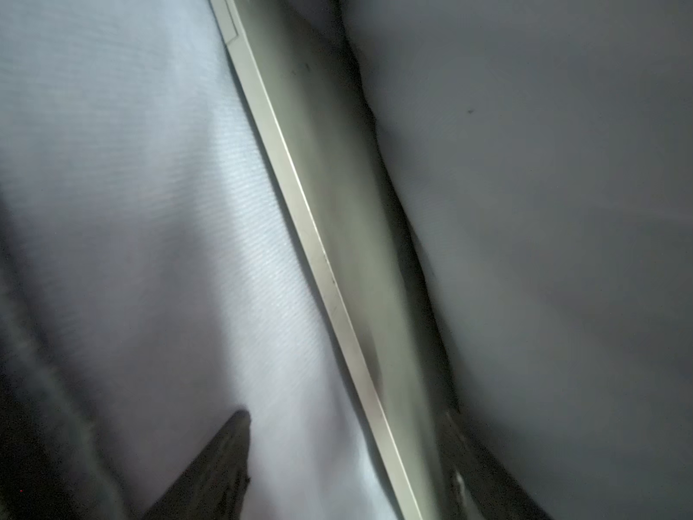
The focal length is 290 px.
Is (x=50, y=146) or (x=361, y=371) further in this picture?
(x=361, y=371)

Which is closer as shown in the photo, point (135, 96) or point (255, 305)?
point (135, 96)

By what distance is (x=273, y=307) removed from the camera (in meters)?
0.106

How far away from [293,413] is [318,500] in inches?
1.54

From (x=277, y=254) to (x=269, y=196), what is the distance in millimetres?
21

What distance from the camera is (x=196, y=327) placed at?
0.083 metres

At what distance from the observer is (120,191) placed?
0.234 ft

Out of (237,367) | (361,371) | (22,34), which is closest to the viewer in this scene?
(22,34)

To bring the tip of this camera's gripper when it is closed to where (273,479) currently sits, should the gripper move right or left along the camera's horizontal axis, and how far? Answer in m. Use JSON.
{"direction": "left", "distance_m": 0.024}

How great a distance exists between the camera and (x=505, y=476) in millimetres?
68

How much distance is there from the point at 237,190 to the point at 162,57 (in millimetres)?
39

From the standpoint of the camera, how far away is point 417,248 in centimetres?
21.0

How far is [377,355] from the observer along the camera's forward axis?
0.436ft

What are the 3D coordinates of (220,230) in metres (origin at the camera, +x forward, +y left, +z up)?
(0.093, 0.041, 0.009)

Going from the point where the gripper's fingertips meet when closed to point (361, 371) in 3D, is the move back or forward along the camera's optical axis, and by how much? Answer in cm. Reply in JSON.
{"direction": "forward", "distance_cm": 2.6}

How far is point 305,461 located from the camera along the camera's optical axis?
11.2 cm

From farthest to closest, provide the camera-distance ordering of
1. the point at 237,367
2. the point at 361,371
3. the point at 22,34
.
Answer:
1. the point at 361,371
2. the point at 237,367
3. the point at 22,34

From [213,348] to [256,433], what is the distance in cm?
3.2

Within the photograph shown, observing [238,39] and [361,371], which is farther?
[361,371]

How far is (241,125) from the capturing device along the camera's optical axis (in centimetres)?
10.5

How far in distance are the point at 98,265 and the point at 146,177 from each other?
2.4cm

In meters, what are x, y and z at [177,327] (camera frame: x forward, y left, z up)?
(0.078, 0.046, -0.017)

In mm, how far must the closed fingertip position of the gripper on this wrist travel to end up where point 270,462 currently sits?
29

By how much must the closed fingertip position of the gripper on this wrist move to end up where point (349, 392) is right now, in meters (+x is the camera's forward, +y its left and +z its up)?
(0.047, -0.002, -0.009)

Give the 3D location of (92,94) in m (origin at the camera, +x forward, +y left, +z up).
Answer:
(0.068, 0.060, 0.037)

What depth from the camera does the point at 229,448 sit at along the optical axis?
3.03 inches

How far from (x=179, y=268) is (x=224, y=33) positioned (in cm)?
7.6
